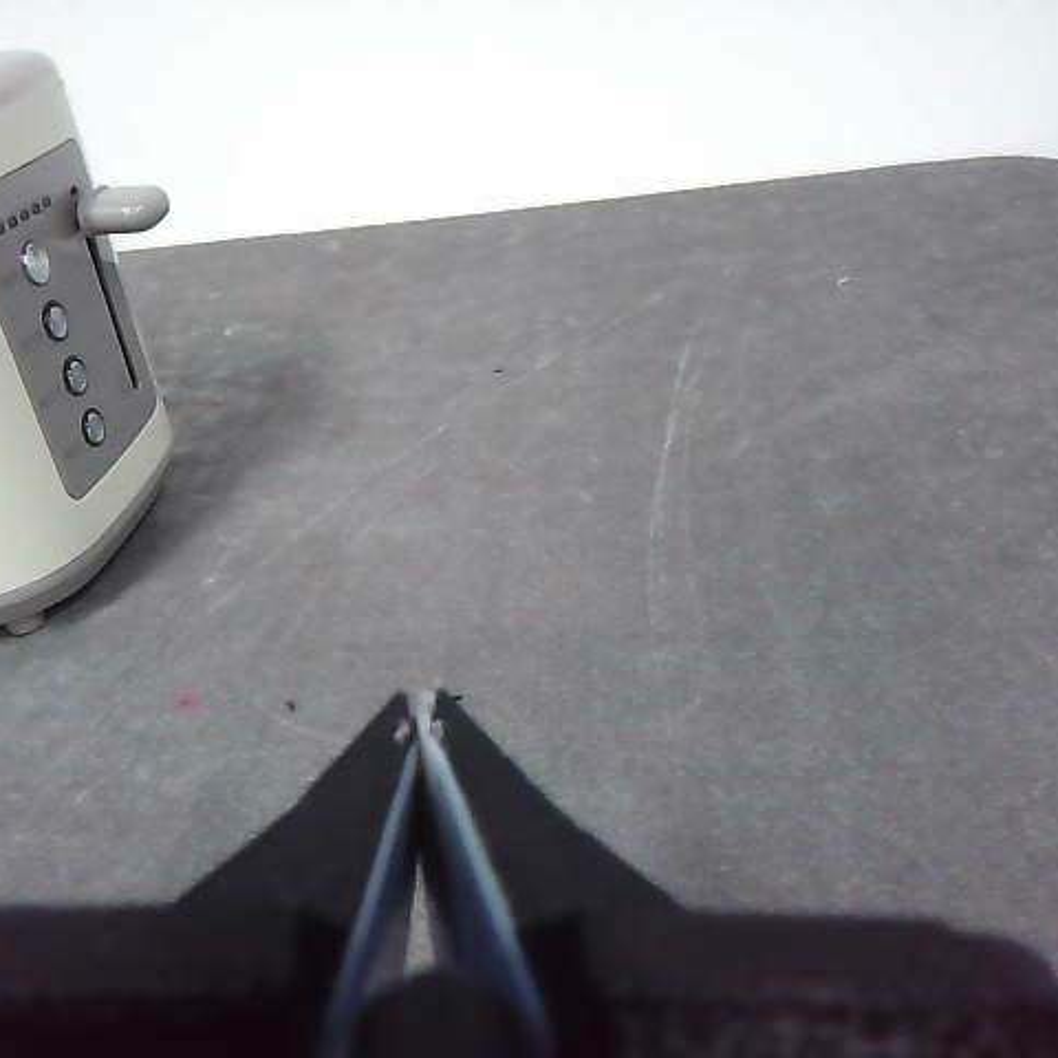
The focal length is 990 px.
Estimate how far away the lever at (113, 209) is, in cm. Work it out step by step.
Actual size ≈ 3.1 cm
Endpoints: (77, 212), (167, 207)
Size in the image = sqrt((167 - 77)^2 + (212 - 207)^2) = 90 px
Depth = focal length * actual size / size in the image = 990 * 3.1 / 90 = 34.1 cm
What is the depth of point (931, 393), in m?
0.427
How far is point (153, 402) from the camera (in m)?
0.418
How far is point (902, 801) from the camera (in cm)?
25.6
